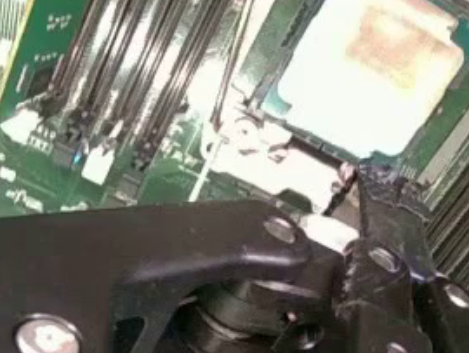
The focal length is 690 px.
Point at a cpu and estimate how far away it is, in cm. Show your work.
Position in the image: (377, 56)
Edges: (307, 30), (434, 108)
Size in the image = sqrt((434 - 307)^2 + (108 - 30)^2) = 149 px
Real size: about 4.3 cm
Depth = focal length * real size / size in the image = 690 * 4.3 / 149 = 19.9 cm
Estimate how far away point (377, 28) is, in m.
0.190
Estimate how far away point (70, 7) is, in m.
0.180
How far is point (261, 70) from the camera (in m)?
0.202
